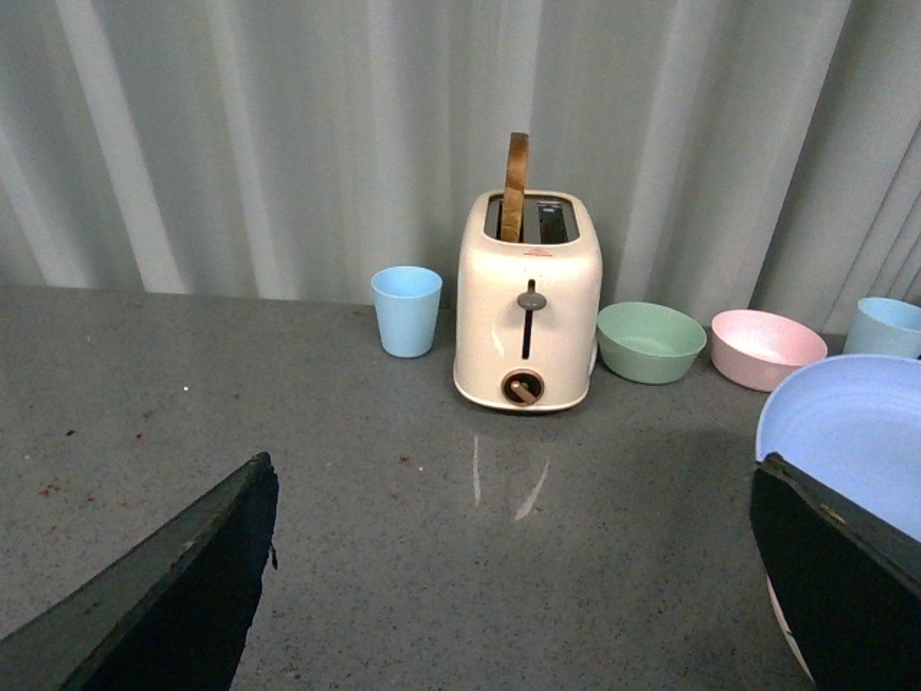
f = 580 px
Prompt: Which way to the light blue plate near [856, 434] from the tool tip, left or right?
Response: Right, that's it.

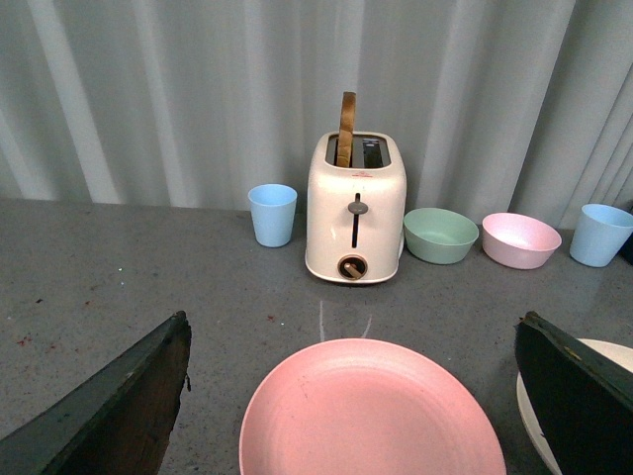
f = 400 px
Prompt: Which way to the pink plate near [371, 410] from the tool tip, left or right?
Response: Right, that's it.

